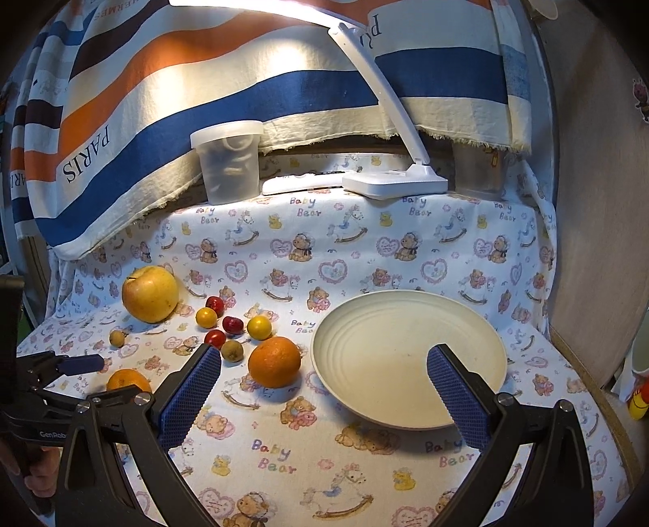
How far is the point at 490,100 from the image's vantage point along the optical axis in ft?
0.56

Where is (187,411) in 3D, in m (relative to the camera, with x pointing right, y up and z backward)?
(-0.050, -0.050, -0.070)

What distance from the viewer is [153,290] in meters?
0.27

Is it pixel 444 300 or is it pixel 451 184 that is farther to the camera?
pixel 451 184

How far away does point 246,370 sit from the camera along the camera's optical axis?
0.23 meters

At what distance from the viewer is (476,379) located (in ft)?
0.24

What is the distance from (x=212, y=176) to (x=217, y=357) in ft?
0.87

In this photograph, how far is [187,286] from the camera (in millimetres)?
340

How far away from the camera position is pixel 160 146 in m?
0.24

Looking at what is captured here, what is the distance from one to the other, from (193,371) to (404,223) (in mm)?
262

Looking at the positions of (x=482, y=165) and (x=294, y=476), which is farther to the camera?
(x=482, y=165)

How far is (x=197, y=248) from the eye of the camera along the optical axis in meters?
0.31

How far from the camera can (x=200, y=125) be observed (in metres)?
0.29

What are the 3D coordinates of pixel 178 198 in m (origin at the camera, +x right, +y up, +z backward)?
(-0.224, 0.115, -0.323)

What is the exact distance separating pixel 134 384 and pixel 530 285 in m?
0.49

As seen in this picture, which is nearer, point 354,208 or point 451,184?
point 354,208

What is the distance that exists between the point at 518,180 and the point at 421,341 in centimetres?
29.3
